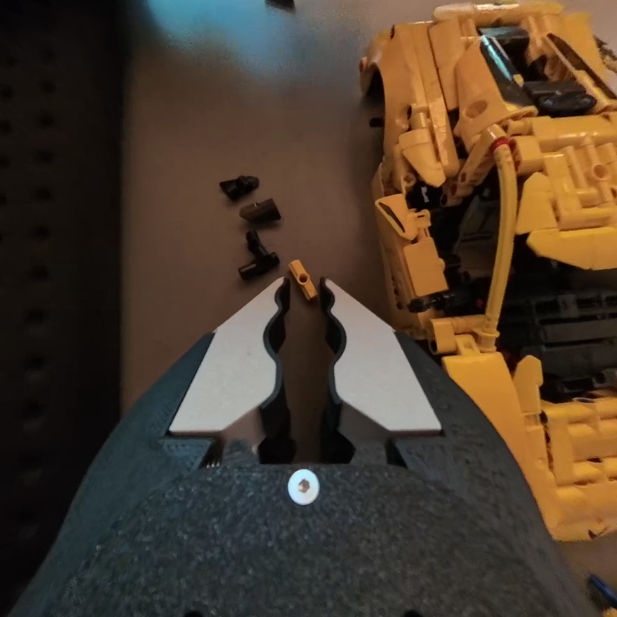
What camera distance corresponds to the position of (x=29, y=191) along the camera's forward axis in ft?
0.449

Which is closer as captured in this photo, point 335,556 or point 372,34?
point 335,556

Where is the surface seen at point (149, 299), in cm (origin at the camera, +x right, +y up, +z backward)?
(-9.2, 0.5, -15.0)

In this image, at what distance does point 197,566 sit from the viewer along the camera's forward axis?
0.040m

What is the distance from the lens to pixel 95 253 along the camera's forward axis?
0.140 meters

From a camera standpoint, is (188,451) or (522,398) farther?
(522,398)

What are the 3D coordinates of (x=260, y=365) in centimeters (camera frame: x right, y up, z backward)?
(-1.5, -1.8, -8.1)

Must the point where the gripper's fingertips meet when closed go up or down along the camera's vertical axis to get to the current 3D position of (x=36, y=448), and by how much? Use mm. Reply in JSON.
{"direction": "down", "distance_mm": 78}

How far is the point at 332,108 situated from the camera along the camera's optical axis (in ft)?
0.580

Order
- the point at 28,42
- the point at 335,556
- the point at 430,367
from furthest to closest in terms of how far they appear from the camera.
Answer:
the point at 28,42 > the point at 430,367 > the point at 335,556

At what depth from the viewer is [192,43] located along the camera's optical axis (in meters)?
0.182

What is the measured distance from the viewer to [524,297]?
0.373 feet

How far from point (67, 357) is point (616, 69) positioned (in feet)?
1.266

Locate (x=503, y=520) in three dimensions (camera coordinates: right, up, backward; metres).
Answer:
(0.036, -0.040, -0.048)

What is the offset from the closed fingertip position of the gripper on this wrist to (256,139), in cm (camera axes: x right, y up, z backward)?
(-3.3, 9.6, -1.8)

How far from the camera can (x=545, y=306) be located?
0.113 m

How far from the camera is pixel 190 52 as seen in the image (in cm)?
18.0

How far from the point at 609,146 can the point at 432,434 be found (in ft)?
0.425

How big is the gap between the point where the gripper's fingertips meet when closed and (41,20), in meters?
0.223

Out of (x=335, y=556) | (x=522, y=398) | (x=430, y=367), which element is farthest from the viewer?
(x=522, y=398)

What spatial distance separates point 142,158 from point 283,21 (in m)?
0.144

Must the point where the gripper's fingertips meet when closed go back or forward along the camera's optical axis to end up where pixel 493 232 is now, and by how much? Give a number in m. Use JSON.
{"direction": "back", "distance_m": 0.021}

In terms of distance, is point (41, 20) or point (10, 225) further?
point (41, 20)

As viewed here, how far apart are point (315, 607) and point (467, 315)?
11.4cm

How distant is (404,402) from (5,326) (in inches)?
7.13

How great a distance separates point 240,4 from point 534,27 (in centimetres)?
19.2

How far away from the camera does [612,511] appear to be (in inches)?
4.14
